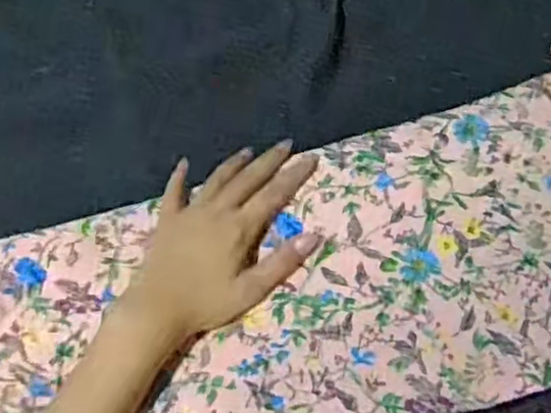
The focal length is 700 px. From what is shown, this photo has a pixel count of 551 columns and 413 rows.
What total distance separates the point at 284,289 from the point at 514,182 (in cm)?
17.9

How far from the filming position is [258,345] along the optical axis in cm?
45.9

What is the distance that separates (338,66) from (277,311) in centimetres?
22.0

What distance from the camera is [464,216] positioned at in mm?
470

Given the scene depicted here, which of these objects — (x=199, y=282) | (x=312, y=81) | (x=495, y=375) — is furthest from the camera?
(x=312, y=81)

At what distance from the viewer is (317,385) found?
1.408ft

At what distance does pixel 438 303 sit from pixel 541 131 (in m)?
0.15

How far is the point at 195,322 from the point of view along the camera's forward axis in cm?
46.6

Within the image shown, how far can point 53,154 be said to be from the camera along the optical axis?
59.5 centimetres

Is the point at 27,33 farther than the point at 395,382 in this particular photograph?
Yes

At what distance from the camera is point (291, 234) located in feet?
1.60

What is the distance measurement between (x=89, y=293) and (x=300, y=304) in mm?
152

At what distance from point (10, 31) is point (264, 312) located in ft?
1.04

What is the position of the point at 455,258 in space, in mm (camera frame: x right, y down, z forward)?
(123, 36, 458)

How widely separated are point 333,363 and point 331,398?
0.02 metres

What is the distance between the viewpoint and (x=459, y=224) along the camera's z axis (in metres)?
0.47

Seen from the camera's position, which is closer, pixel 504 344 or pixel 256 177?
pixel 504 344

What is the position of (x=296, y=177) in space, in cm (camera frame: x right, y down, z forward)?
(1.7, -2.0, 50.6)

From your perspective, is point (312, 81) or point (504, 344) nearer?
point (504, 344)

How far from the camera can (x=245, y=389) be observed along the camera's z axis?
1.455 ft

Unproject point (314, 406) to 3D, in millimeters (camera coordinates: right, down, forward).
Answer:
(26, 123, 425)

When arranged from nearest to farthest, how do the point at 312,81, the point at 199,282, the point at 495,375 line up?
the point at 495,375, the point at 199,282, the point at 312,81

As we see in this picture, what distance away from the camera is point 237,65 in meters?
0.59
